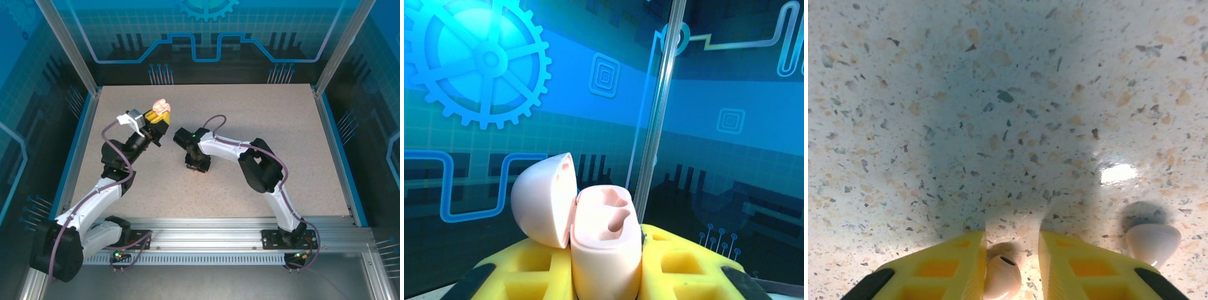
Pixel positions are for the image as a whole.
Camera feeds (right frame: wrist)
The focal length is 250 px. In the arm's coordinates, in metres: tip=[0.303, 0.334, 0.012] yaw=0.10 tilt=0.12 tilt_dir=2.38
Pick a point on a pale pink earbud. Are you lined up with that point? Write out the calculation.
Pale pink earbud: pixel (1003, 277)
Spot straight below the gripper: (1012, 243)
Error right in the image ≈ -0.003 m
Error up in the image ≈ -0.010 m
Image right, in the arm's axes = (cos(yaw), sin(yaw)) = (cos(0.10), sin(0.10)) = (0.995, 0.100)
Image up, in the arm's axes = (-sin(yaw), cos(yaw)) = (-0.100, 0.995)
Move = error right × image right + error up × image up = -0.003 × (0.995, 0.100) + (-0.010) × (-0.100, 0.995) = (-0.002, -0.010) m
Goal = tip + move = (0.303, 0.334) + (-0.002, -0.010) = (0.301, 0.324) m
Length of the move = √((-0.002)² + (-0.010)²) = 0.010 m
Lined up (within 0.02 m)? 0.010 < 0.02, so yes
